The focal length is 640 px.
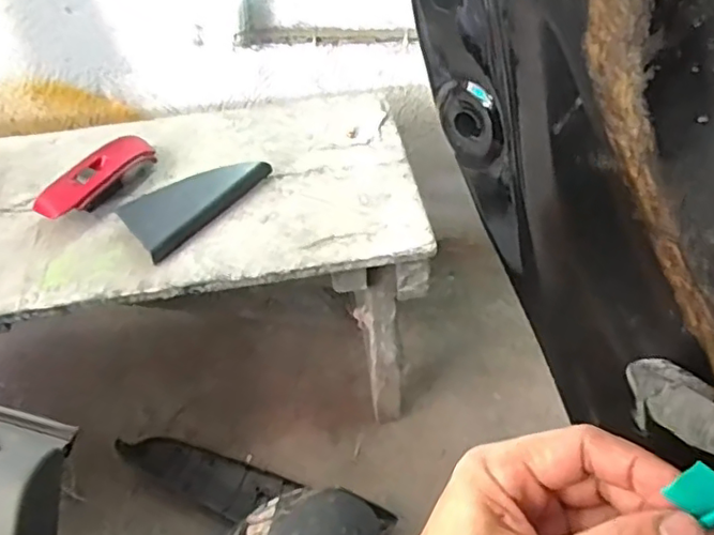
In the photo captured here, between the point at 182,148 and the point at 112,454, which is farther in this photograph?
the point at 112,454

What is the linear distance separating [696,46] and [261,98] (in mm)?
832

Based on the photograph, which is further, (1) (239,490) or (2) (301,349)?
(2) (301,349)

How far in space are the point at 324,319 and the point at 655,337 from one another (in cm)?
79.7

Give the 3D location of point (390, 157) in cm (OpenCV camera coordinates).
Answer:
(4.1, -13.7, 80.0)

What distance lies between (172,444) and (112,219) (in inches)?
16.07

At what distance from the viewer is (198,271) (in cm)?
70.8

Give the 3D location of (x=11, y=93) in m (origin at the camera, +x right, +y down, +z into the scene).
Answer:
(-0.531, -0.267, 0.980)

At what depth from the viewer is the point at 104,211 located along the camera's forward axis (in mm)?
760

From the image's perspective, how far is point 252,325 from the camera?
1.099 meters

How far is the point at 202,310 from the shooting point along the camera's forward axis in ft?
3.648

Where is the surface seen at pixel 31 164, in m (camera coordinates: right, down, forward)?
(-0.425, -0.135, 0.835)

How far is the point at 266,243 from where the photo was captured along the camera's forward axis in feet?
2.384

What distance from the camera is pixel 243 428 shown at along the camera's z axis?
3.356 feet

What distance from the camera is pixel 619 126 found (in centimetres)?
21.5

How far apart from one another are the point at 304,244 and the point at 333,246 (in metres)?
0.034

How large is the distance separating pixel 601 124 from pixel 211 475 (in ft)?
2.880

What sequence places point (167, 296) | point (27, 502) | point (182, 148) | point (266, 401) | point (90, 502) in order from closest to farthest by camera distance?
point (27, 502) → point (167, 296) → point (182, 148) → point (90, 502) → point (266, 401)

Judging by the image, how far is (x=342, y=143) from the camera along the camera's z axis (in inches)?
32.79

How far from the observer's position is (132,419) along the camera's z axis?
102.2 centimetres

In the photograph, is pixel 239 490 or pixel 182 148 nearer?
pixel 182 148

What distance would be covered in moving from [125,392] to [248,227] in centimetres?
47.7

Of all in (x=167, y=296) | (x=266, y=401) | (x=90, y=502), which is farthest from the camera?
(x=266, y=401)
